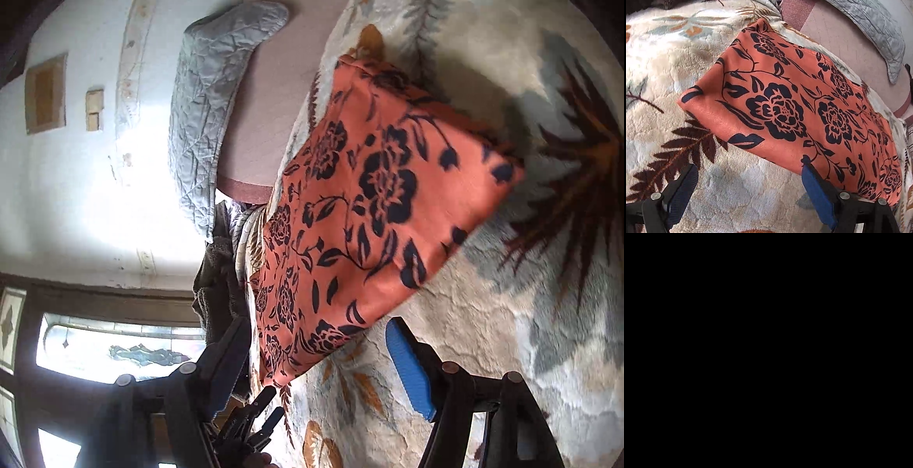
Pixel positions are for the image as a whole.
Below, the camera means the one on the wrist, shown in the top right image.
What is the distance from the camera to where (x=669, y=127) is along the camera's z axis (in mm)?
119

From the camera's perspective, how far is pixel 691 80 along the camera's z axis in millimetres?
151

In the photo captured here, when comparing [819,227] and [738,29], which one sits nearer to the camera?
[819,227]

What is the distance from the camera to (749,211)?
121 mm

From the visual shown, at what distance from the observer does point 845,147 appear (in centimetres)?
18.8

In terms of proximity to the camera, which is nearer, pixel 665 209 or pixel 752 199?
pixel 665 209

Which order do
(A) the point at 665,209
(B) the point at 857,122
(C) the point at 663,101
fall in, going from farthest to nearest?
(B) the point at 857,122, (C) the point at 663,101, (A) the point at 665,209

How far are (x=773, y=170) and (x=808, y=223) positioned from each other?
0.085m

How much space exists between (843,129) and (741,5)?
38.6 cm

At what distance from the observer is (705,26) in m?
0.213

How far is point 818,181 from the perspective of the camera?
0.088 metres

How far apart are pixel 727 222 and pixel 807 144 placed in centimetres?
11.2

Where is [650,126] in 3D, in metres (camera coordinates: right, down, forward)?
(-0.114, 0.008, 0.109)

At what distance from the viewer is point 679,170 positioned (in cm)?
10.7

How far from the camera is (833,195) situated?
7.3 centimetres

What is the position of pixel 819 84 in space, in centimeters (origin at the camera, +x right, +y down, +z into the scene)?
(8.7, -5.6, 24.5)

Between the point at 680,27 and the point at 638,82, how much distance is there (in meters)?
0.141
